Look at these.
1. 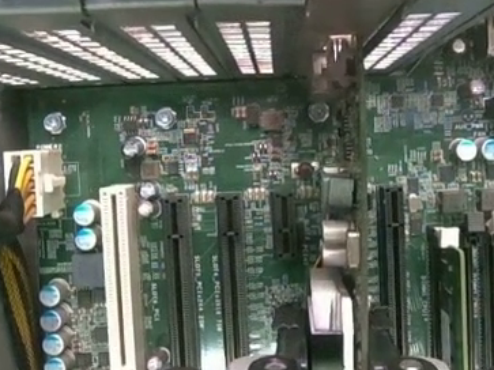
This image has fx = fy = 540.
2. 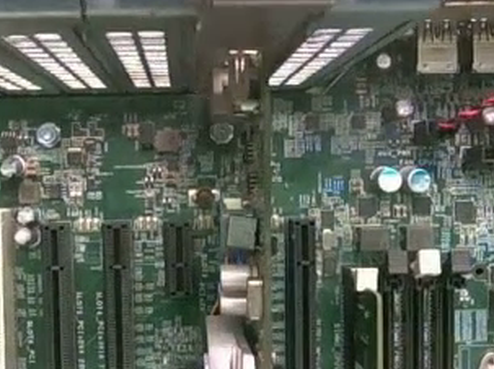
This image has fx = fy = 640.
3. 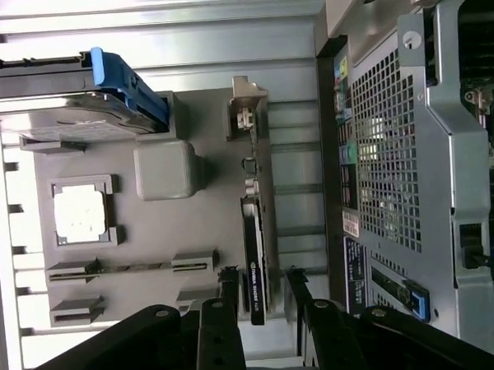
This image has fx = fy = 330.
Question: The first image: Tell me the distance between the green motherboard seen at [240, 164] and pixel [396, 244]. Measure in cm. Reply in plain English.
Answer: It comes to 6.7 centimetres.

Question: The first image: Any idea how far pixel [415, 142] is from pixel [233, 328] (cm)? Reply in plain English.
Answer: ~10.1 centimetres

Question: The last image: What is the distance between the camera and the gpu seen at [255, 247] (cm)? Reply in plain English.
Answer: That's 22.8 centimetres.

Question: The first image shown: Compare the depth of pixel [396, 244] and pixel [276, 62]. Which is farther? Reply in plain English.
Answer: The farther one is pixel [396, 244].

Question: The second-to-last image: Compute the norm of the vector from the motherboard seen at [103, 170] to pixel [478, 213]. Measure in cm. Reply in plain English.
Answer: That's roughly 12.9 centimetres.

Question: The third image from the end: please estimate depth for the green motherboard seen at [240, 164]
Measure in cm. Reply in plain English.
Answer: It's roughly 20.8 centimetres from the lens.

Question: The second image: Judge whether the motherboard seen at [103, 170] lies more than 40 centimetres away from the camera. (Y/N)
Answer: N

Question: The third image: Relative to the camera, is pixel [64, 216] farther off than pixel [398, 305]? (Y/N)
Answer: Y

